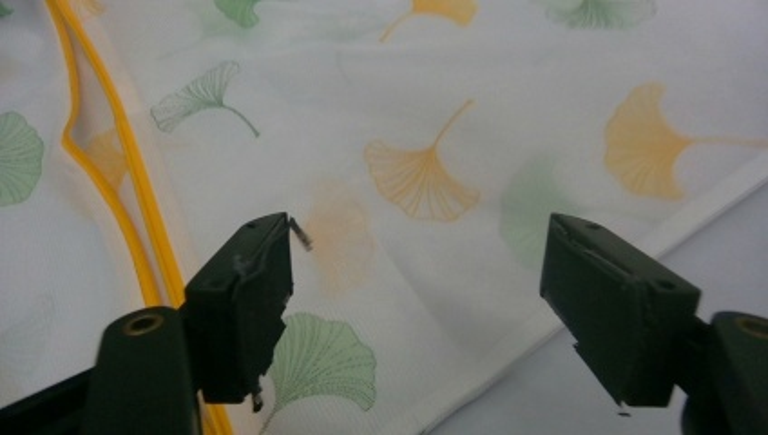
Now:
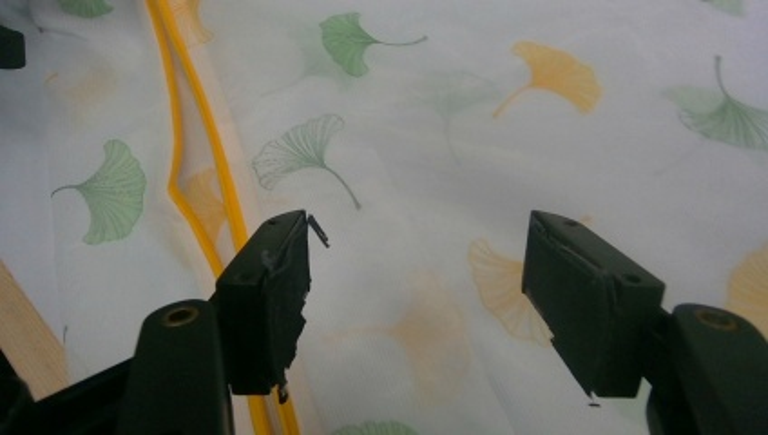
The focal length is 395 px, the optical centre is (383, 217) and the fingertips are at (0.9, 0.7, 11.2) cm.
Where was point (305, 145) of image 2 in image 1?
[205, 92]
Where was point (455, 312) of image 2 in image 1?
[355, 206]
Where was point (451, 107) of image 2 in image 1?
[341, 40]
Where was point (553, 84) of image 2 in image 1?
[433, 7]
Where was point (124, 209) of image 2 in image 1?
[21, 175]
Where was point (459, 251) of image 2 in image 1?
[355, 152]
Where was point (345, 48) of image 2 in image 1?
[235, 4]
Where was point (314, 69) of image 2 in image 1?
[208, 27]
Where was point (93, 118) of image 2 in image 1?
out of view
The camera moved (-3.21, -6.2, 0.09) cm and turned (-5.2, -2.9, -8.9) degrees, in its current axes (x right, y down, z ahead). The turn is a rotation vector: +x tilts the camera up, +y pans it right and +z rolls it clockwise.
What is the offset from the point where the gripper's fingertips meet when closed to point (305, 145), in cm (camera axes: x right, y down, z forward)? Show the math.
Match in image 1: (205, 92)
Lens distortion: small
With the camera's turn undone = (205, 92) rotated by (5.2, 2.9, 8.9) degrees = (247, 29)
Parallax in y = 29 - 145 = -116 px
Pixels from centre = 29 - 217 = -188 px
Depth = (focal length · move down - pixels from centre · move ahead) / parallax = (395 · (-6.2) - (-188) · 0.09) / (-116) = (-2449 - (-16.92)) / (-116) = -2432.08 / (-116) = 21.0 cm
Right of the camera = (x - centre x) · depth / focal length = (305 - 383) · 21.0 / 395 = -4.1 cm
Down from the camera = (y - centre y) · depth / focal length = (145 - 217) · 21.0 / 395 = -3.8 cm
From the fingertips = (right, down, depth) - fingertips = (-4.1, -3.8, 21.0) - (0.9, 0.7, 11.2) = (-5.0, -4.5, 9.8) cm
Between the fingers? no
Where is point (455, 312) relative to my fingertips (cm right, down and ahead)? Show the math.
Match in image 1: (355, 206)
Lens distortion: small
With the camera's turn undone = (355, 206) rotated by (5.2, 2.9, 8.9) degrees = (380, 167)
Parallax in y = 167 - 312 = -145 px
Pixels from centre = 167 - 217 = -50 px
Depth = (focal length · move down - pixels from centre · move ahead) / parallax = (395 · (-6.2) - (-50) · 0.09) / (-145) = (-2449 - (-4.5)) / (-145) = -2444.5 / (-145) = 16.9 cm
Right of the camera = (x - centre x) · depth / focal length = (455 - 383) · 16.9 / 395 = 3.1 cm
Down from the camera = (y - centre y) · depth / focal length = (312 - 217) · 16.9 / 395 = 4.1 cm
From the fingertips = (right, down, depth) - fingertips = (3.1, 4.1, 16.9) - (0.9, 0.7, 11.2) = (2.2, 3.4, 5.7) cm
Between the fingers? no
